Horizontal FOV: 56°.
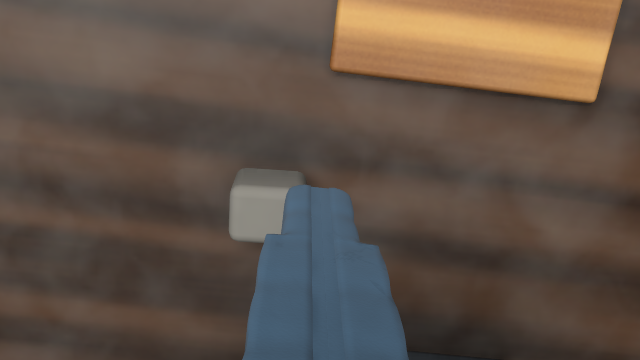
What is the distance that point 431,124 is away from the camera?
0.975ft

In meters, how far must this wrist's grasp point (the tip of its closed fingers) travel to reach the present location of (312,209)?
0.03

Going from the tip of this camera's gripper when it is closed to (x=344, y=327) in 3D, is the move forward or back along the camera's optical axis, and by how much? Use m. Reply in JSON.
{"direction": "back", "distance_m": 0.089}

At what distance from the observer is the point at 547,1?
275 millimetres

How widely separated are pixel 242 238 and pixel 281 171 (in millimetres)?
40

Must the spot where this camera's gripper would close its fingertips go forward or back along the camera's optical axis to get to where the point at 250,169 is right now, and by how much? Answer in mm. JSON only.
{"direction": "forward", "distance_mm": 87}

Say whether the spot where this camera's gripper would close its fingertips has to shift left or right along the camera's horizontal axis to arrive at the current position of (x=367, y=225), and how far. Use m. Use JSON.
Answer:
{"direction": "right", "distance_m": 0.026}

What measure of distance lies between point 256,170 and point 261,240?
0.04 meters

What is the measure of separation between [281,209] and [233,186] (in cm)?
2.4

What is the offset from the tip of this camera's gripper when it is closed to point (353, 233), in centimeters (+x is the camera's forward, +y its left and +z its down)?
(-4.0, -1.1, 0.1)

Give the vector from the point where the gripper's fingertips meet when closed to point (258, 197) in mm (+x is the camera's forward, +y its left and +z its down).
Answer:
(62, 26, -6)

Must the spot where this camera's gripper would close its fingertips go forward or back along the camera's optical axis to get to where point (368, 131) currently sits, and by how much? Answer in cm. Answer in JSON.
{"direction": "forward", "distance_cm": 9.0}

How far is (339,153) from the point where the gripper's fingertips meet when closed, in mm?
97

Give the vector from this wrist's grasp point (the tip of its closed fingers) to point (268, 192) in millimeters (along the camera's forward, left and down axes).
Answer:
(63, 22, -8)

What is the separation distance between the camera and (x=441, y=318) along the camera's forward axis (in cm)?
33.1

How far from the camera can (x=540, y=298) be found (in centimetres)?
32.8

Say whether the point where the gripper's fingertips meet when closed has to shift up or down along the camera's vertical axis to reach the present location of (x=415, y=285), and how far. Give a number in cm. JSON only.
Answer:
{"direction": "down", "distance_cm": 4.3}

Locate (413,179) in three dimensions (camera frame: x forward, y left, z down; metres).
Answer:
(0.306, -0.047, 0.000)

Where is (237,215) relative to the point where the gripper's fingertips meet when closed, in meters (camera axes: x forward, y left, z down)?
(0.065, 0.036, 0.002)

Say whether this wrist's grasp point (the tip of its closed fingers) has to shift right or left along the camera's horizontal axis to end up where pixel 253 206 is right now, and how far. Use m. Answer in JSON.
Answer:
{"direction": "left", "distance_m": 0.028}
